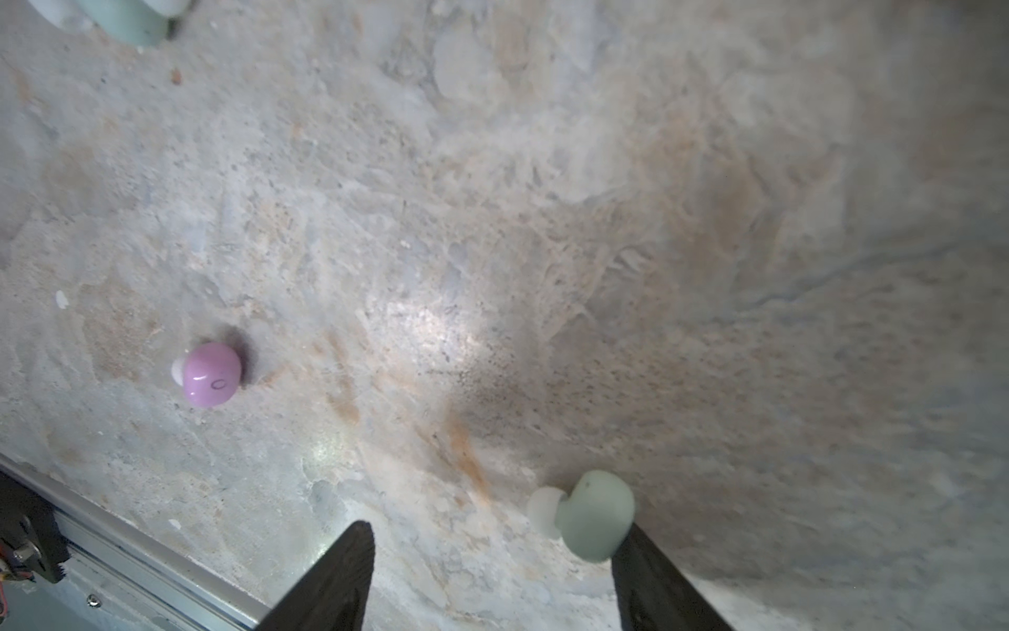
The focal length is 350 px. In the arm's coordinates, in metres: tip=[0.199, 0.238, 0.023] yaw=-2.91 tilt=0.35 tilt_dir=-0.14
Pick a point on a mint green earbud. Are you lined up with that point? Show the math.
Mint green earbud: at (595, 517)
Spot straight below the gripper: (504, 501)
Offset right in the picture ≈ 0.026 m
Offset up in the picture ≈ 0.012 m, after correcting for the viewing angle (in raw pixels, the point is below the landing spot)
Picture right, in the arm's axes = (cos(yaw), sin(yaw)) = (cos(-2.91), sin(-2.91)) = (-0.973, -0.230)
Picture up, in the arm's axes = (-sin(yaw), cos(yaw)) = (0.230, -0.973)
Move = offset right · picture right + offset up · picture up = 0.026 · (-0.973, -0.230) + 0.012 · (0.230, -0.973) = (-0.023, -0.018) m
Goal = tip + move = (0.199, 0.238) + (-0.023, -0.018) = (0.176, 0.220) m
Length of the move = √((-0.023)² + (-0.018)²) = 0.029 m
Lined up (within 0.02 m)? 0.029 ≥ 0.02, so no
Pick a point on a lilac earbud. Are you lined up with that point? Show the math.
Lilac earbud: at (212, 374)
Spot straight below the gripper: (504, 501)
Offset right in the picture ≈ -0.094 m
Offset up in the picture ≈ 0.030 m
Picture right, in the arm's axes = (cos(yaw), sin(yaw)) = (cos(-2.91), sin(-2.91)) = (-0.973, -0.230)
Picture up, in the arm's axes = (-sin(yaw), cos(yaw)) = (0.230, -0.973)
Move = offset right · picture right + offset up · picture up = -0.094 · (-0.973, -0.230) + 0.030 · (0.230, -0.973) = (0.098, -0.008) m
Goal = tip + move = (0.199, 0.238) + (0.098, -0.008) = (0.297, 0.230) m
Length of the move = √(0.098² + (-0.008)²) = 0.098 m
Lined up (within 0.02 m)? 0.098 ≥ 0.02, so no
